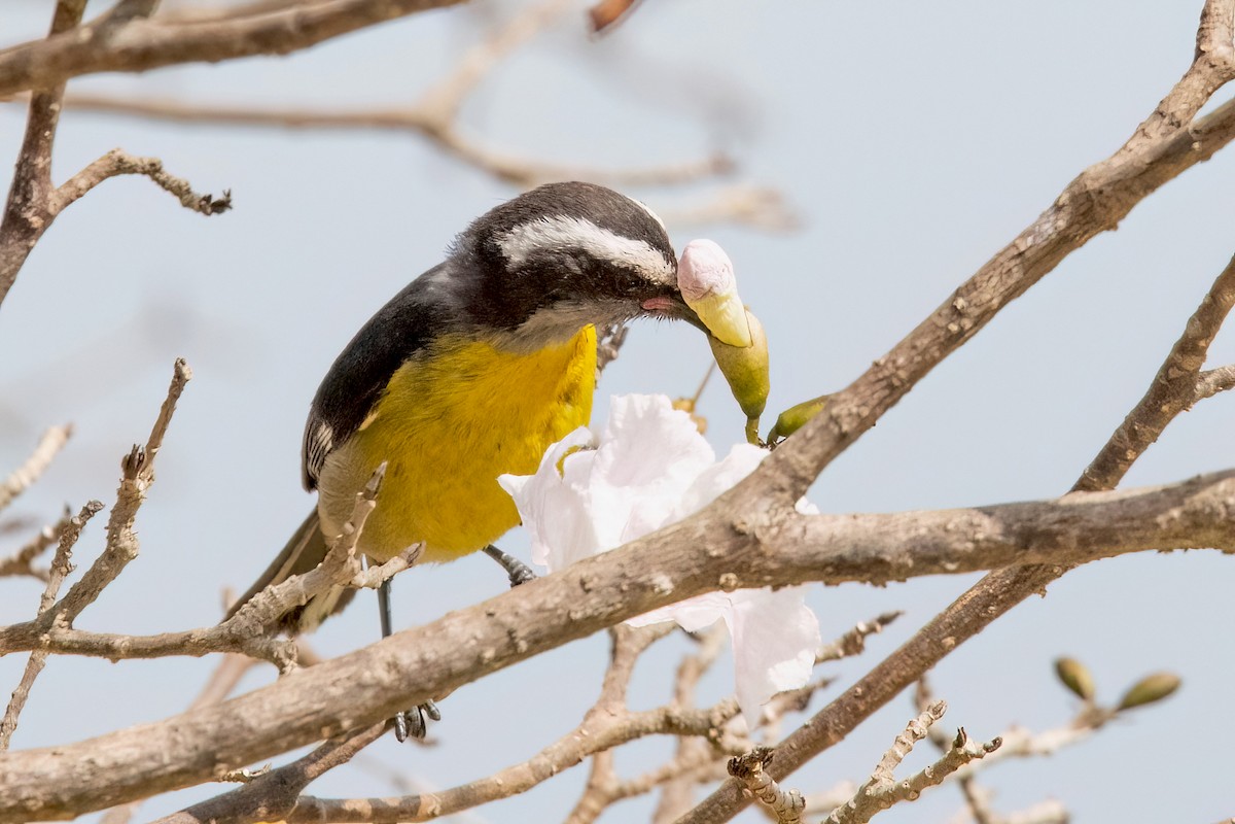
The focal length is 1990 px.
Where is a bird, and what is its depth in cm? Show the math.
Pixel: (470, 379)
Edge pixels: (234, 612), (629, 202)
Apparent size = √((629 - 234)² + (612 - 202)²) = 569 px
Real size ≈ 8.4 cm
Distance = focal length · real size / apparent size = 1990 · 8.4 / 569 = 29.4 cm
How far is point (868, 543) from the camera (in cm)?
18.3
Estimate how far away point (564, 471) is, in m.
0.201
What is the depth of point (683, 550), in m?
0.183
